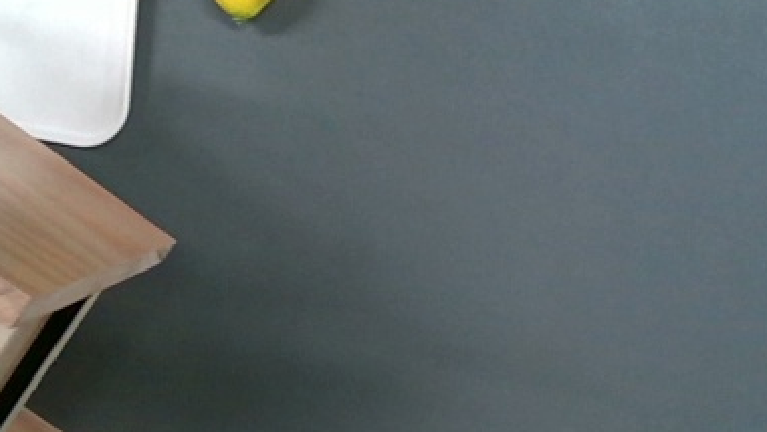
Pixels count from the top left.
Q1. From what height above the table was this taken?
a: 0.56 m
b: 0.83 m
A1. a

